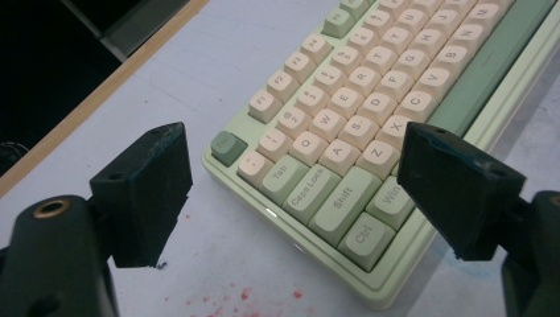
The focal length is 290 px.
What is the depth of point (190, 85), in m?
0.304
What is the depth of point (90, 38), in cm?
135.1
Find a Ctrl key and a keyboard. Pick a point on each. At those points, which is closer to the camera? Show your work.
Ctrl key: at (365, 243), depth ≈ 12.9 cm
Keyboard: at (436, 62), depth ≈ 16.7 cm
Comparison: 12.9 < 16.7
Closer: Ctrl key
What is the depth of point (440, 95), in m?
0.157
